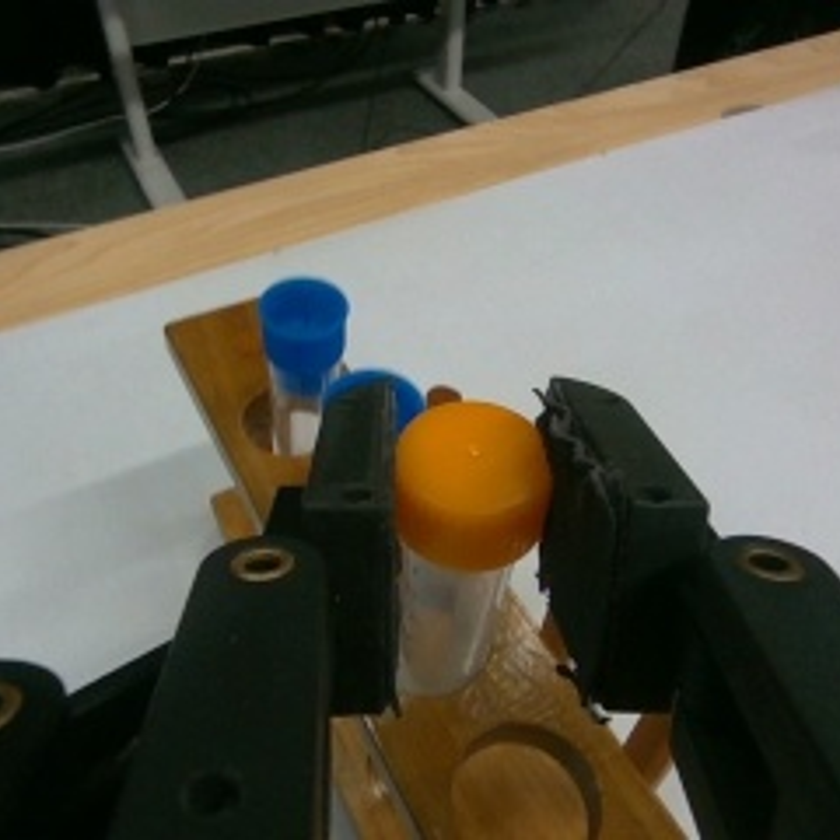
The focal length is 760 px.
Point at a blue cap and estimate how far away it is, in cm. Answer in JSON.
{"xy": [302, 306], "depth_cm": 14.2}
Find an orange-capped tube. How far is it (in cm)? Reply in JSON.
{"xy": [474, 481], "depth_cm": 9.4}
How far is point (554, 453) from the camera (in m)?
0.093
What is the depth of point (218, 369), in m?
0.183
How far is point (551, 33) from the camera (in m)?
2.178
